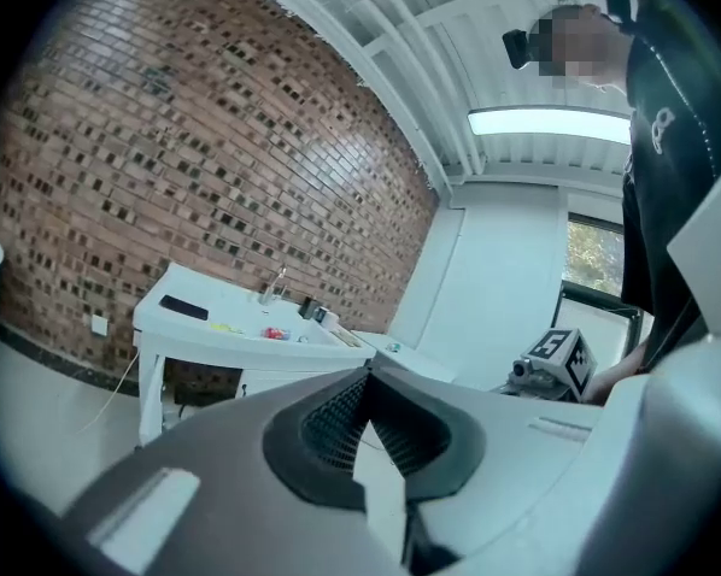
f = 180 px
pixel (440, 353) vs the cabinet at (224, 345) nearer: the cabinet at (224, 345)
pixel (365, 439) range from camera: 3.9 feet
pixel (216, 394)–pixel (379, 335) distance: 4.5 feet
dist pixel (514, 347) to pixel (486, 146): 6.5 feet
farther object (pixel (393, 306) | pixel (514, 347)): pixel (393, 306)
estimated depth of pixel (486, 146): 4.4 feet
